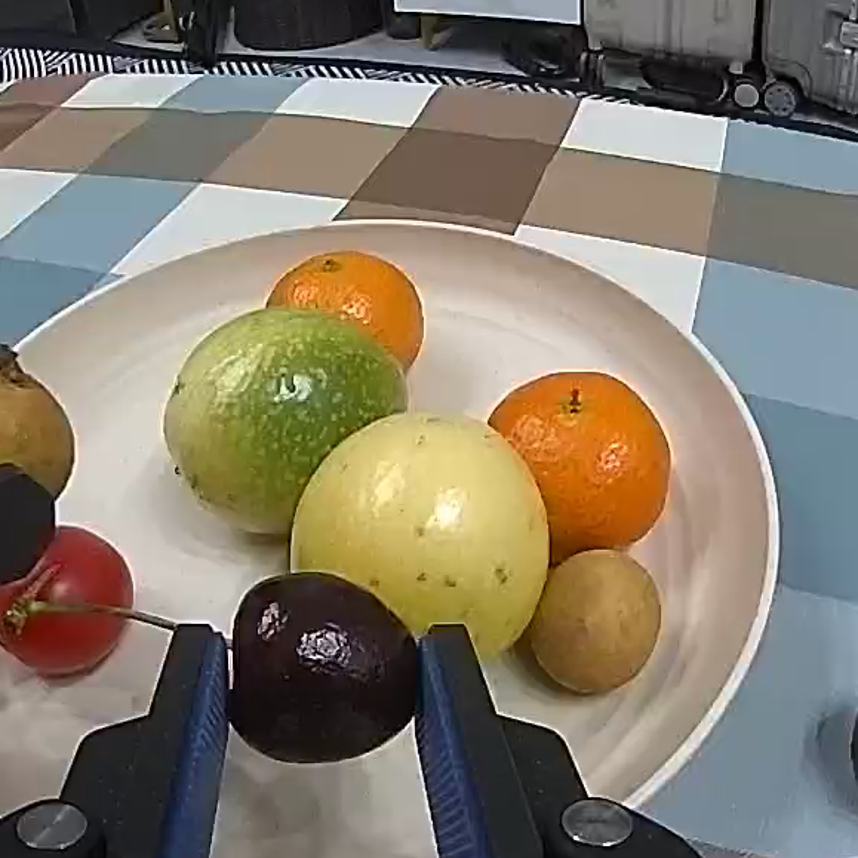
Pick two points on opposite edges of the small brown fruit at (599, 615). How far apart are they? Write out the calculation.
True span: about 2.9 cm
Opposite edges: (568, 692), (626, 552)
Span in pixels = sqrt((626 - 568)^2 + (692 - 552)^2) = 152 px
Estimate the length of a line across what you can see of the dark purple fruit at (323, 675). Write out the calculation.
True span: about 2.7 cm
Opposite edges: (323, 572), (323, 763)
Span in pixels = 763 - 572 = 191 px
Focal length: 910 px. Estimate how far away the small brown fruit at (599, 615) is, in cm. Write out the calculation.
Distance = focal length * true span / span in pixels = 910 * 2.9 / 152 = 17.4 cm
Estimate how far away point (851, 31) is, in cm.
114.8
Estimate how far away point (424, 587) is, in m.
0.150
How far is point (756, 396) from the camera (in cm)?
23.1
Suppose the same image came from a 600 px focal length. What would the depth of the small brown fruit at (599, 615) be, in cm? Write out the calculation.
Distance = focal length * true span / span in pixels = 600 * 2.9 / 152 = 11.4 cm
